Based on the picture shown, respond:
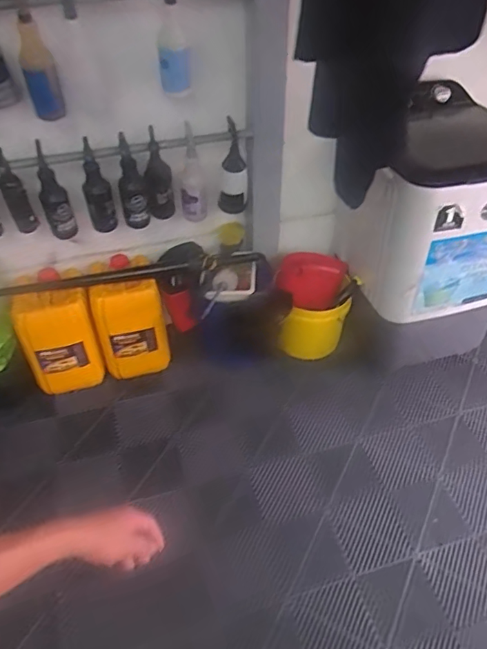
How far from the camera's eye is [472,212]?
1.465 meters

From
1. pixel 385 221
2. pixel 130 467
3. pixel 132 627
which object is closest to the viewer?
pixel 132 627

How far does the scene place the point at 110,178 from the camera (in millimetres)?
1603

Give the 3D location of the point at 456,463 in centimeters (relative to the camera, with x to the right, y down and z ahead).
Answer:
(71.0, 46.0, 169.8)

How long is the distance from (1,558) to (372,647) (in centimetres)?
118.2

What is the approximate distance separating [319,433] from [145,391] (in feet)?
2.135

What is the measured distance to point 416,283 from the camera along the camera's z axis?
161.6 cm

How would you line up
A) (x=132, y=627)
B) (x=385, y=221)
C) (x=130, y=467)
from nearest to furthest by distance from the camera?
(x=132, y=627)
(x=385, y=221)
(x=130, y=467)

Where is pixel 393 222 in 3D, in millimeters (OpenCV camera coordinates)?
(469, -320, 1575)

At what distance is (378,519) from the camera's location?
1.579 metres

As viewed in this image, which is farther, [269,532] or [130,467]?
[130,467]

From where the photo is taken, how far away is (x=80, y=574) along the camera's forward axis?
1.477 m

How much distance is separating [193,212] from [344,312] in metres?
0.646

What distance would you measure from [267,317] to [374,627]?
97.8cm

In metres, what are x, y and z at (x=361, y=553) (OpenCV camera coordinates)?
(0.347, 0.671, 1.512)

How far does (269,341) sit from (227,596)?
82.5 cm

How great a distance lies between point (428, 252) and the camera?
152.8 cm

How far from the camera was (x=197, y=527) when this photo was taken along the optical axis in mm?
1605

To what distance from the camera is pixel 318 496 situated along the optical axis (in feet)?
5.337

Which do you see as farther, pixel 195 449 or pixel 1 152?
pixel 195 449

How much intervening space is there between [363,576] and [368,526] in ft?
0.474

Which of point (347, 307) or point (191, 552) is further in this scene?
point (347, 307)

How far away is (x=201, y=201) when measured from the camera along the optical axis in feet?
5.527
